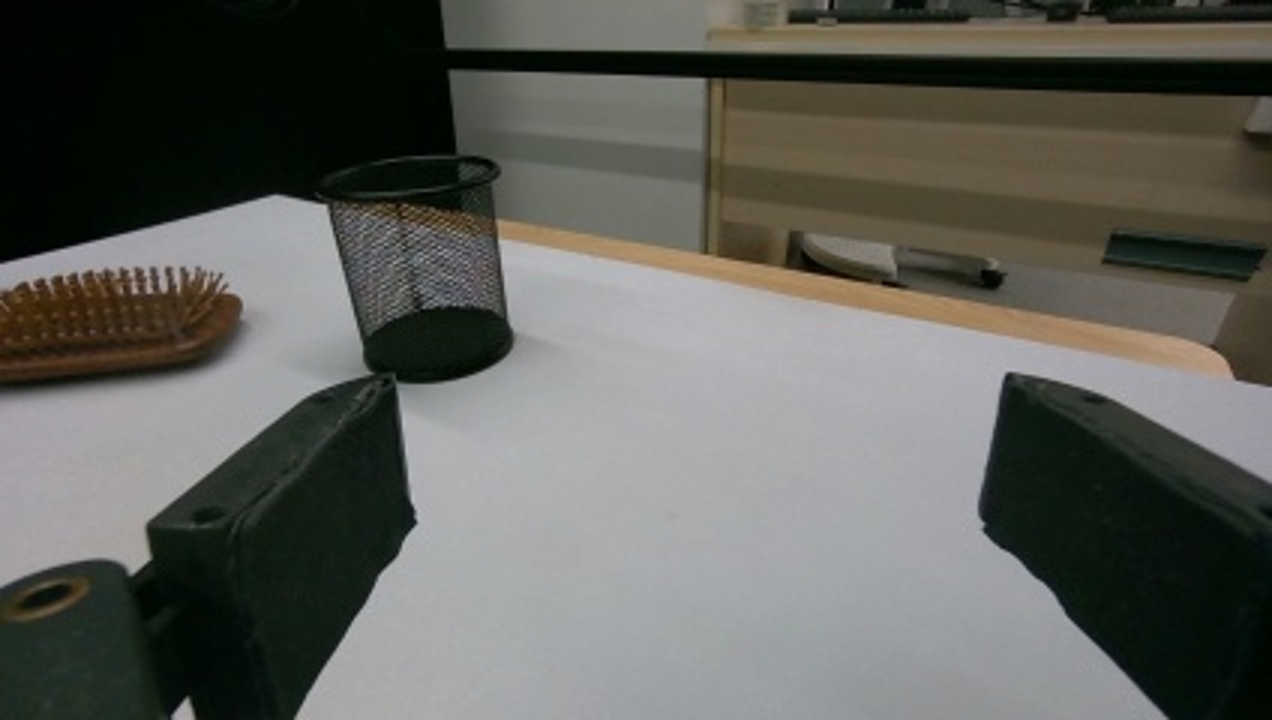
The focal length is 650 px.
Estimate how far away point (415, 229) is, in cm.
30.2
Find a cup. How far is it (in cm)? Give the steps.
Position in the image: (409, 202)
Opposite edges: (346, 274), (499, 262)
Size in pixels = √((499 - 346)² + (274 - 262)²) = 153 px
Actual size ≈ 7.4 cm
Depth = focal length × actual size / size in pixels = 650 × 7.4 / 153 = 31.4 cm
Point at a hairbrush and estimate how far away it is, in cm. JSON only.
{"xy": [103, 322], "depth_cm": 35.2}
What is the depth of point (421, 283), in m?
0.313
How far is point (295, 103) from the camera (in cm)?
146.9
